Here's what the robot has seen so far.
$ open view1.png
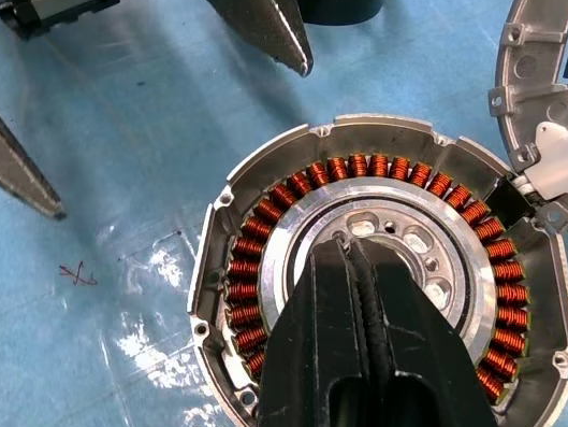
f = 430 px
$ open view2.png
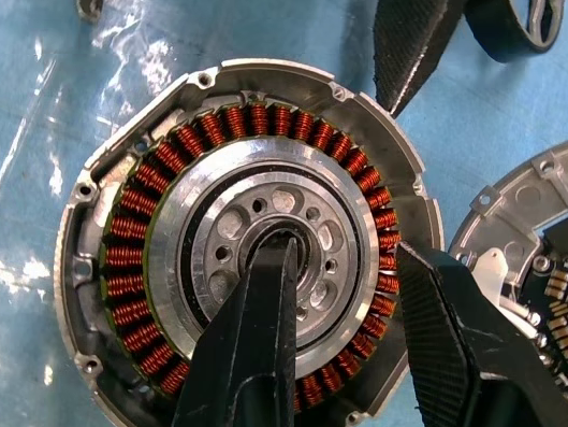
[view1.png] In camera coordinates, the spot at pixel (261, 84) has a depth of 176 millimetres.
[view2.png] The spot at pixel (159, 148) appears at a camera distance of 92 millimetres.
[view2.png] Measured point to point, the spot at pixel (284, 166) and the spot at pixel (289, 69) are 22 millimetres apart.
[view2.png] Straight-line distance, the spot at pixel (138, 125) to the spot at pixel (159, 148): 7 millimetres.
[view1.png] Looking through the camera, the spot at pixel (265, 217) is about 112 millimetres away.
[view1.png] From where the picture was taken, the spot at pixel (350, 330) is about 65 millimetres away.
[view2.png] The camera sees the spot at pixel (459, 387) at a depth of 61 millimetres.
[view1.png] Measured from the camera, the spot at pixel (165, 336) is 133 millimetres away.
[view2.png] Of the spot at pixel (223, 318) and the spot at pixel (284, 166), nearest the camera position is the spot at pixel (223, 318).
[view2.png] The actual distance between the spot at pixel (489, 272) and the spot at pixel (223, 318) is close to 68 millimetres.
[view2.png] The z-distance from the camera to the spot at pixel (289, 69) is 96 millimetres.
